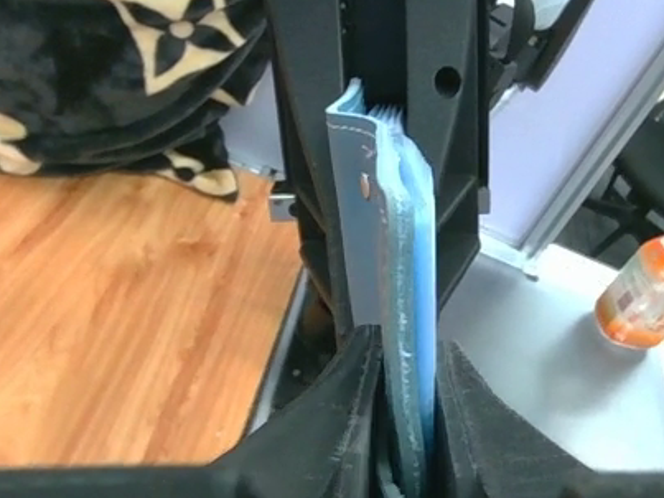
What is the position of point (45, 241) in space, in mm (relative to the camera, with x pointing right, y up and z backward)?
(-276, 7, -727)

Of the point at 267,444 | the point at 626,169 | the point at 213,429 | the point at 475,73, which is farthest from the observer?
the point at 626,169

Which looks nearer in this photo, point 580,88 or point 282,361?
point 282,361

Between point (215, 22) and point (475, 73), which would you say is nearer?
point (475, 73)

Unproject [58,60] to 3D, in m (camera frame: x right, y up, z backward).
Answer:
(-0.247, 0.172, -0.680)

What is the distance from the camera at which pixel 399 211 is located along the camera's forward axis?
106 millimetres

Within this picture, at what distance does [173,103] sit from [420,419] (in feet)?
2.253

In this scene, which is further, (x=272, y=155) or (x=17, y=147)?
(x=272, y=155)

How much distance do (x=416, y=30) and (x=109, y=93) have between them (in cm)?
56.6

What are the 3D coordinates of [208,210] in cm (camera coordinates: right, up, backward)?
(-13.9, 4.4, -83.8)

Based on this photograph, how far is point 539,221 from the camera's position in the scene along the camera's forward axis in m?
0.962

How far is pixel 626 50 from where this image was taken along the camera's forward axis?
31.22 inches

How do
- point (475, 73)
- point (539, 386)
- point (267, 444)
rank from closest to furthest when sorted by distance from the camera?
point (267, 444), point (475, 73), point (539, 386)

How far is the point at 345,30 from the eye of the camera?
0.700ft

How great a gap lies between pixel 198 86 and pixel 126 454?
0.365 metres

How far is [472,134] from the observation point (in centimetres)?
21.8

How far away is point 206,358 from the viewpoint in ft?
2.268

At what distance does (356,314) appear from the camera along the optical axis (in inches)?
7.41

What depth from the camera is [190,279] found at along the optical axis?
2.478 ft

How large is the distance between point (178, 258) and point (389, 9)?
0.584 metres

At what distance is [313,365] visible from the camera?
720mm

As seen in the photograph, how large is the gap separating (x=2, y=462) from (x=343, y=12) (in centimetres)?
49.0

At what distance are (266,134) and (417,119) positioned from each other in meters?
0.755
